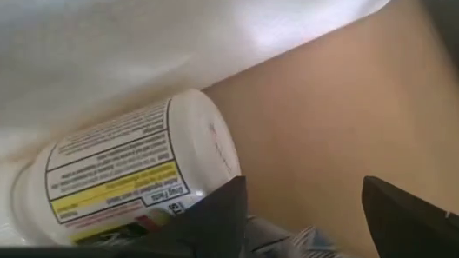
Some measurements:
I'm aiming for the yellow label at x=116, y=191: left or right from here?

left

What is the depth value of the yellow label at x=116, y=191, in cm? Leave out the unit.

9.3

